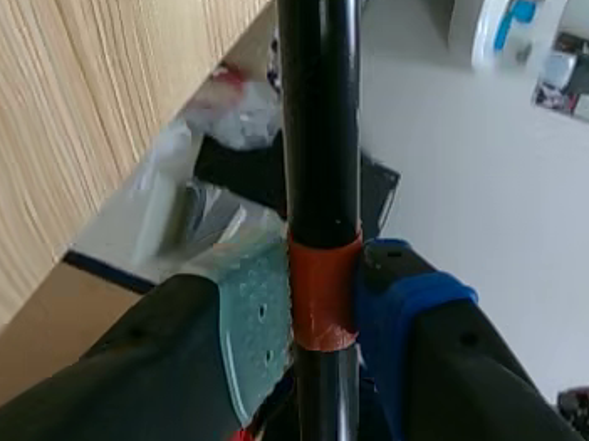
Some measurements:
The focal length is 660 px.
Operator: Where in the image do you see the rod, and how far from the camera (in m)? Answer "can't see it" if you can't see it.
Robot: x=317, y=42, 0.11 m
